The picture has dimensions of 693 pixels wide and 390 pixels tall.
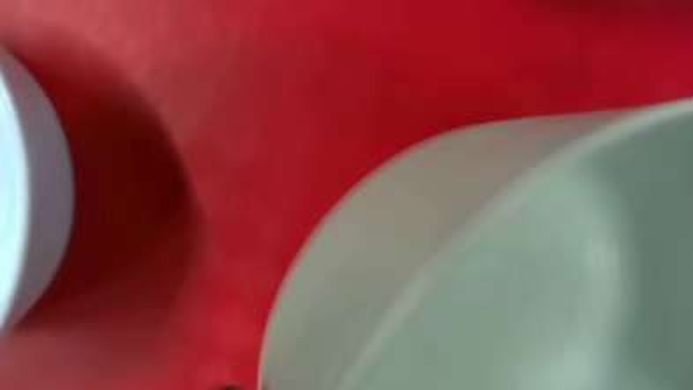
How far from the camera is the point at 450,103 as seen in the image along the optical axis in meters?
0.165

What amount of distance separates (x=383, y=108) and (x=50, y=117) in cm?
9.2

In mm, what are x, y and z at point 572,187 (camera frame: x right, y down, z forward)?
(55, -2, 148)

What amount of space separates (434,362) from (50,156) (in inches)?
4.42

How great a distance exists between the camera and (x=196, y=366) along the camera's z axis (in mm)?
166

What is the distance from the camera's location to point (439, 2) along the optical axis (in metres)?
0.164

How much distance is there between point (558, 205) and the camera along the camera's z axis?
0.489 ft

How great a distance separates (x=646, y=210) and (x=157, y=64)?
0.132 meters

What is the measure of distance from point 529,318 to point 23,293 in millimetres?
125

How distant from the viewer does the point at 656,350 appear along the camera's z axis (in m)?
0.139

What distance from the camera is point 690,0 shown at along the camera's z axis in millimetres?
165

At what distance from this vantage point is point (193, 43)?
16.3 centimetres

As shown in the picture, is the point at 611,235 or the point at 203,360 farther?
the point at 203,360

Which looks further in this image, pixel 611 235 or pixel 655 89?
pixel 655 89

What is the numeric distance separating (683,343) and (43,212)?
148mm

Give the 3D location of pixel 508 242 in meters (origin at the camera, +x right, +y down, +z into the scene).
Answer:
(0.040, 0.012, 0.151)

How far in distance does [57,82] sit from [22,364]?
8.8 cm

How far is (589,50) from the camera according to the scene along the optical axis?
16.5 cm

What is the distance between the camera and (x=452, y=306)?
15.3 centimetres

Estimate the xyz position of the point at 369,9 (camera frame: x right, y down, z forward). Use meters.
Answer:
(0.006, -0.052, 0.163)
